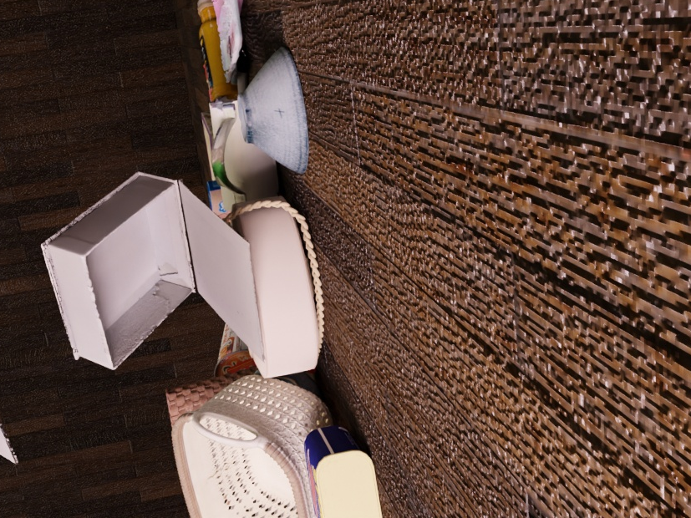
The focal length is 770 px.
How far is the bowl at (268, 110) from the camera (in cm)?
82.1
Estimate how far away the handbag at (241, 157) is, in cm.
98.3
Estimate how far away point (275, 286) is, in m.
0.872
